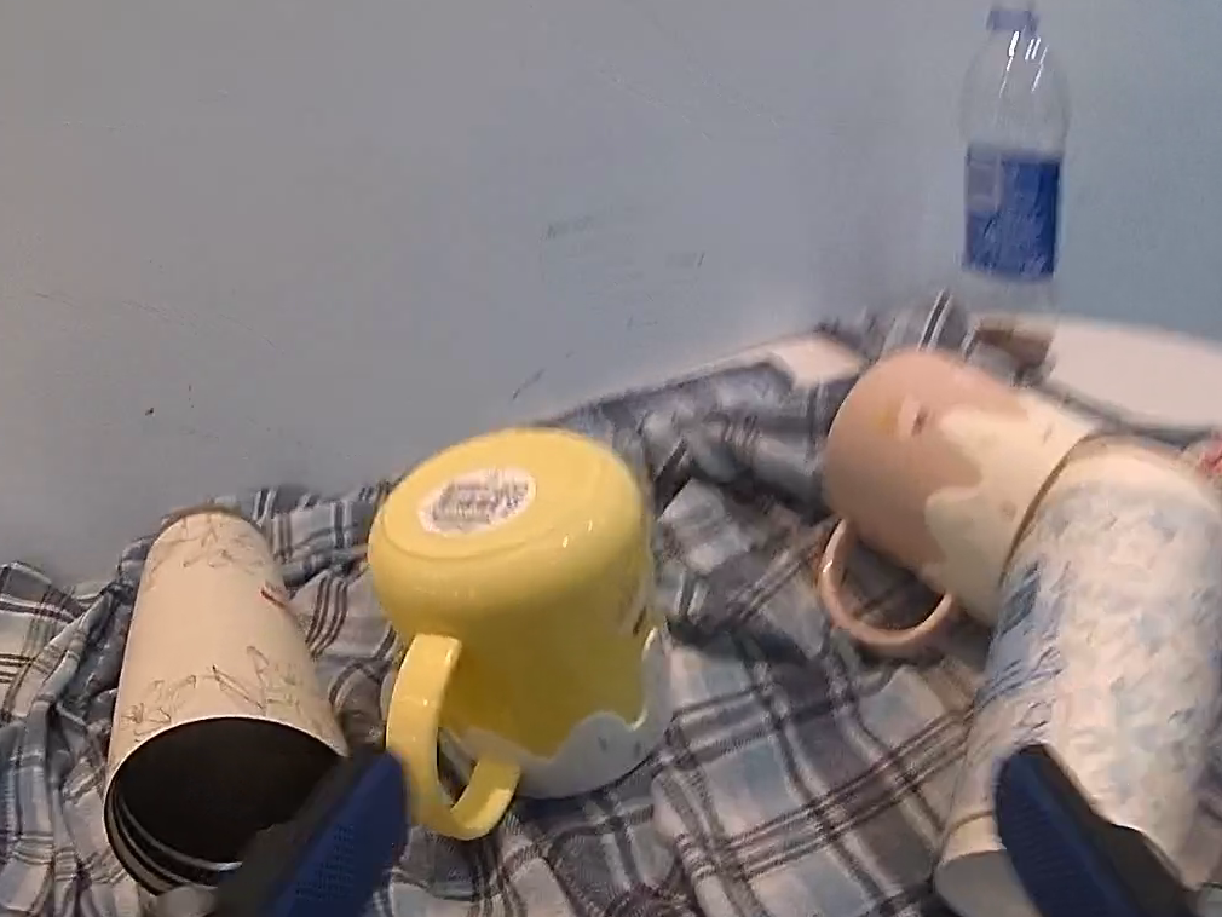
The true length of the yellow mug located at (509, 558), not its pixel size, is 0.113 meters.
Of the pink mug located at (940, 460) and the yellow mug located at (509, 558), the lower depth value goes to the yellow mug.
